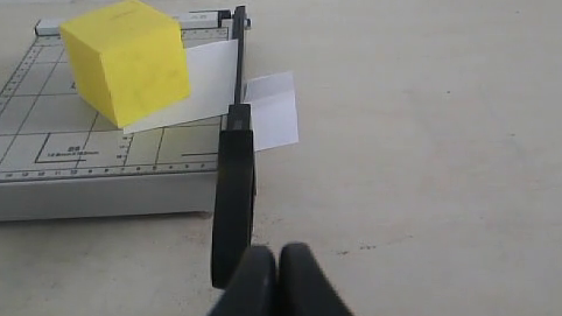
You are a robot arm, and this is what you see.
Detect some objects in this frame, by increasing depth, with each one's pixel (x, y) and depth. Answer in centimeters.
- yellow cube: [127, 60], 37.9 cm
- white paper sheet: [211, 67], 46.6 cm
- white paper sheet: [272, 98], 49.3 cm

